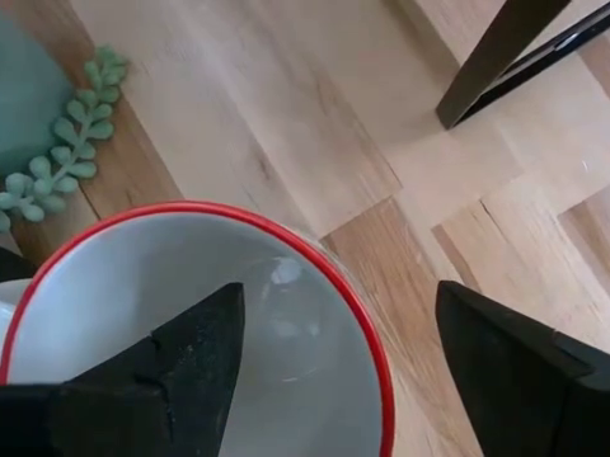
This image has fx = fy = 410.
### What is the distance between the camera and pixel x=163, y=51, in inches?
7.7

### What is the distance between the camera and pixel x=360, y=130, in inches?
7.2

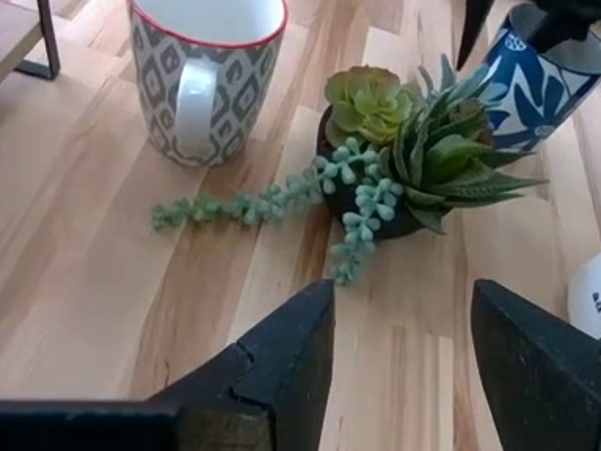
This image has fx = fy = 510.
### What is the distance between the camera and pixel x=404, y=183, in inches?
10.8

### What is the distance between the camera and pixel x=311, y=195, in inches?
12.2

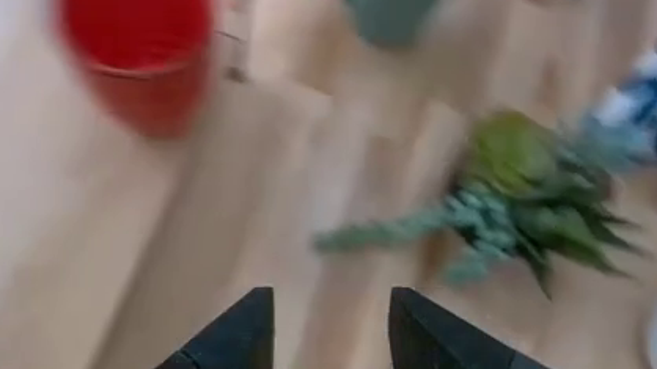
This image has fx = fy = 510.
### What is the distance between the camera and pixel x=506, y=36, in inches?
19.4

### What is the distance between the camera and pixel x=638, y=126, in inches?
16.0

